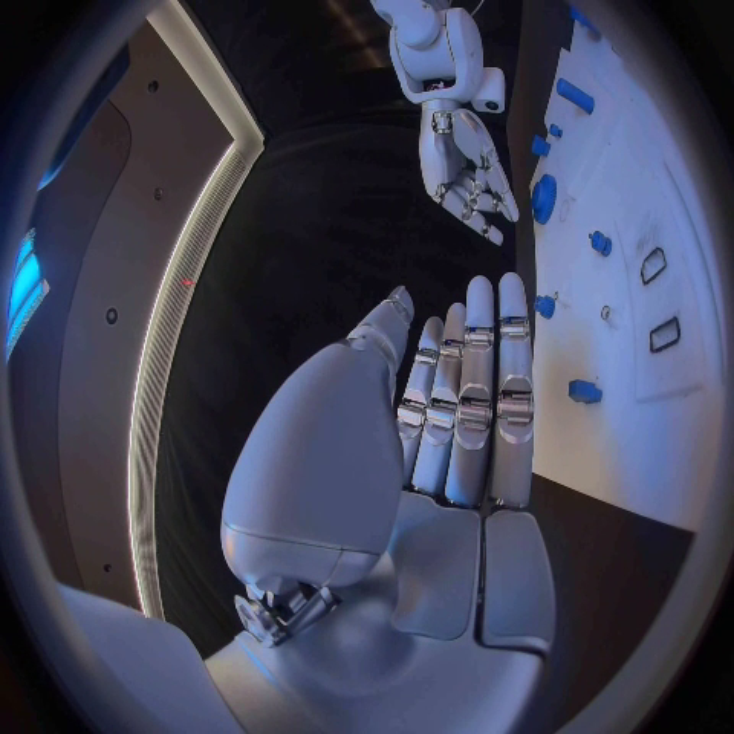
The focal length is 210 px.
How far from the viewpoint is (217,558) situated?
0.621m

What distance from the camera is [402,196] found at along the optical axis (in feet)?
2.466

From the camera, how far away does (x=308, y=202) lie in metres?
0.906

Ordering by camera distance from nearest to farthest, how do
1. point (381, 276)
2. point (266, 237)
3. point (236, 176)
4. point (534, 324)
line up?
point (534, 324) → point (381, 276) → point (266, 237) → point (236, 176)

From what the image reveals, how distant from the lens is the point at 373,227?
2.483ft

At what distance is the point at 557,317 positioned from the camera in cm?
18.7

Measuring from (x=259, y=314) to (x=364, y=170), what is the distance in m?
0.742

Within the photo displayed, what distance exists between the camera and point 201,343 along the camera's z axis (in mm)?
917

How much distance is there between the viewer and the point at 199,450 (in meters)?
0.775

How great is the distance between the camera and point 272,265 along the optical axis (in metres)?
0.870

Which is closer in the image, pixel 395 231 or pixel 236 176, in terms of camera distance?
pixel 395 231

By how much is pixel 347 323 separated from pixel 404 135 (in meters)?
0.916

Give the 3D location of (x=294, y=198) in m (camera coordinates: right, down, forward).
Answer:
(-0.422, -0.743, 0.952)

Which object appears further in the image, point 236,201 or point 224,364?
point 236,201

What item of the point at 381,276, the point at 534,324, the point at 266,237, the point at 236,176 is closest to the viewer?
the point at 534,324

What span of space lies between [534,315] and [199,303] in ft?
5.031

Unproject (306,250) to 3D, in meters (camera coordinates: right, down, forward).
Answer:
(-0.283, -0.411, 0.830)

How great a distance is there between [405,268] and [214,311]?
1007mm

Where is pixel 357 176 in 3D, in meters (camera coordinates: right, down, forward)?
(-0.071, -0.742, 0.850)

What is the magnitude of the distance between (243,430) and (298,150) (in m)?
1.446

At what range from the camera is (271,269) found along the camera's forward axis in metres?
0.866

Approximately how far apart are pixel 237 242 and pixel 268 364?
2.508 feet

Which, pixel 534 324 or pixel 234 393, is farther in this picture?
pixel 234 393
